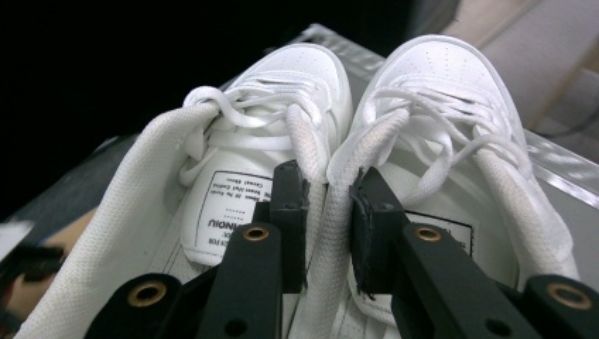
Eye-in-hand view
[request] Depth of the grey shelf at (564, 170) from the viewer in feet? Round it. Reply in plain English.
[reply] Close to 1 ft.
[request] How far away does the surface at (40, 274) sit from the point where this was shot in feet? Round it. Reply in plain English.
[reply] Roughly 1 ft.
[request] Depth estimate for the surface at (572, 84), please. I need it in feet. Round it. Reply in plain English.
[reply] Approximately 5 ft.
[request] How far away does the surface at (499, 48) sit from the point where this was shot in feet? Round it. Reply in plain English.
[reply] 5 ft.
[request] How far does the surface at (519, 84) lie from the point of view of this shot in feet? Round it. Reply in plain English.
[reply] I'd say 5 ft.
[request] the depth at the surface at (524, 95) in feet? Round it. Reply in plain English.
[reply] It's roughly 5 ft from the lens.
